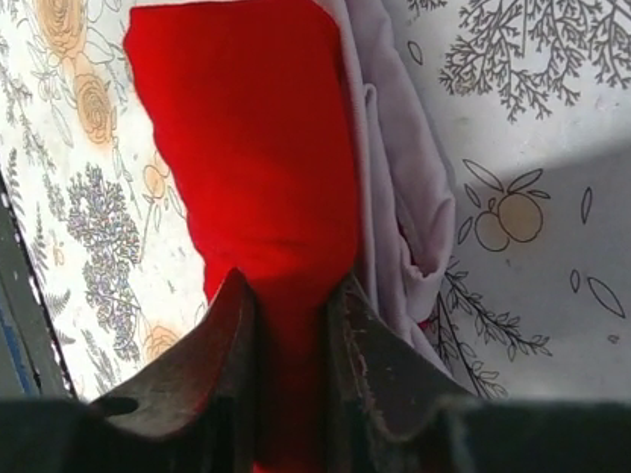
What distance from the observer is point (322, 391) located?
125mm

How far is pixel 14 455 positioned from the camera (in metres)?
0.032

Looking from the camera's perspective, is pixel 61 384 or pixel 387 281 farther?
pixel 61 384

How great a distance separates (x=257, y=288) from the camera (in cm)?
12.8

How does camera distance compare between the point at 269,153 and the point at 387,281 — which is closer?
the point at 269,153

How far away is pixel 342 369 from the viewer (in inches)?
3.59

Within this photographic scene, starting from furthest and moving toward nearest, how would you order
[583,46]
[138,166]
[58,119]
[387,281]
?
[58,119] → [138,166] → [387,281] → [583,46]

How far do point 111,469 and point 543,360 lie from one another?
0.117 metres

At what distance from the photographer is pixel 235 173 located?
123mm

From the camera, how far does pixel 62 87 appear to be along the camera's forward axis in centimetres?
25.6

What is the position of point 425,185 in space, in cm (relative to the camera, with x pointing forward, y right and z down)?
(14.3, 2.4, -1.1)

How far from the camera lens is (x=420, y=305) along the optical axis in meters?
0.151

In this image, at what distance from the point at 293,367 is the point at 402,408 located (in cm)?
5.2

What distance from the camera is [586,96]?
4.62 inches

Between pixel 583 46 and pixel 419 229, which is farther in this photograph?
pixel 419 229

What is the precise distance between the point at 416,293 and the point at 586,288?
0.118 feet

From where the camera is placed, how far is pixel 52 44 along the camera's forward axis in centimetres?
25.1

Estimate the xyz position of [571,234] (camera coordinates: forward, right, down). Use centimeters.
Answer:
(12.7, 4.9, -0.1)

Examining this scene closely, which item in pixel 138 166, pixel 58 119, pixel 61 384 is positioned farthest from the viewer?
pixel 61 384

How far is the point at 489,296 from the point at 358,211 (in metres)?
0.035

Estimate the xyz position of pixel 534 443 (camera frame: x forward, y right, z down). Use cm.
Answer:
(3.3, 1.1, 1.0)

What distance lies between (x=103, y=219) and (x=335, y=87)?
16.1 centimetres

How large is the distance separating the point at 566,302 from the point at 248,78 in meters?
0.077
